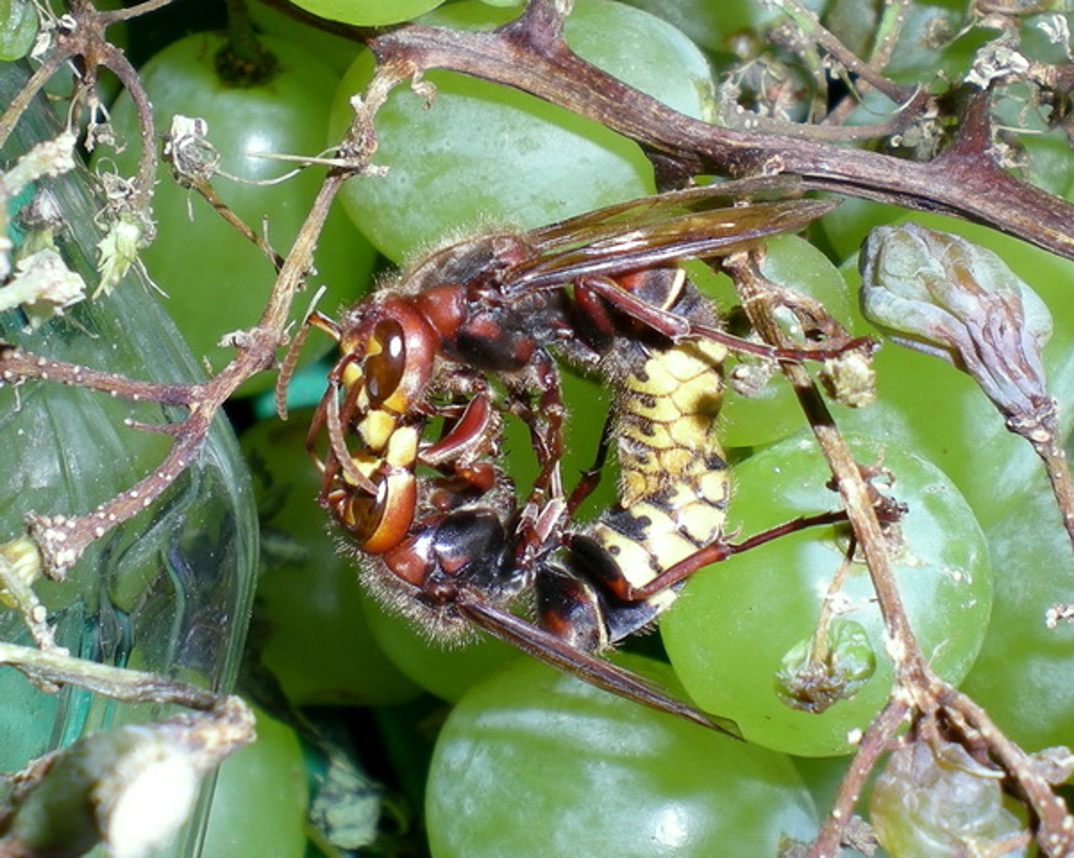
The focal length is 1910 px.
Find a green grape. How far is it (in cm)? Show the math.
Position in the image: (199, 231)
Edges: (217, 34), (249, 392)
Apparent size = √((249 - 217)² + (392 - 34)²) = 359 px
Physical size ≈ 2.1 cm
Distance = focal length · physical size / apparent size = 1910 · 2.1 / 359 = 11.2 cm
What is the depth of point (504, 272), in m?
0.097
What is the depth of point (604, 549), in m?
0.107
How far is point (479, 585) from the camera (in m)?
0.106
